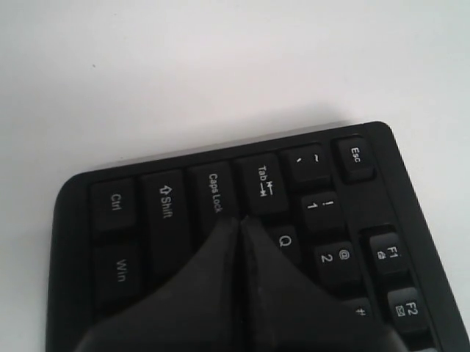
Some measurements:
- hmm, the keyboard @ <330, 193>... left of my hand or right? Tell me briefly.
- The keyboard @ <330, 193> lies to the gripper's right.
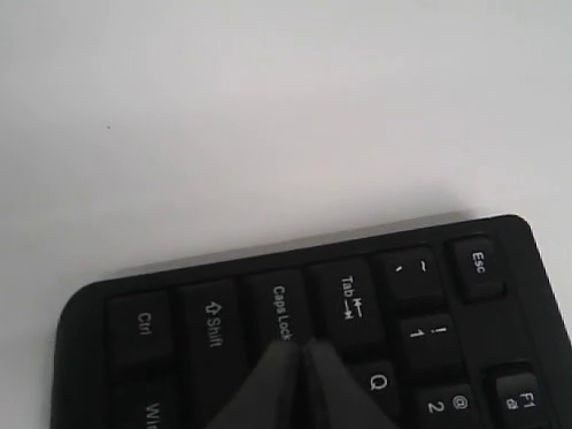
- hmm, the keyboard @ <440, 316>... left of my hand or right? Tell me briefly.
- The keyboard @ <440, 316> lies to the gripper's right.
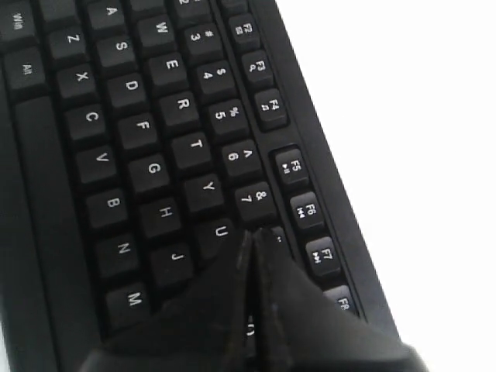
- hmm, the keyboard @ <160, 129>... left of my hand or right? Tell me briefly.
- The keyboard @ <160, 129> lies to the gripper's left.
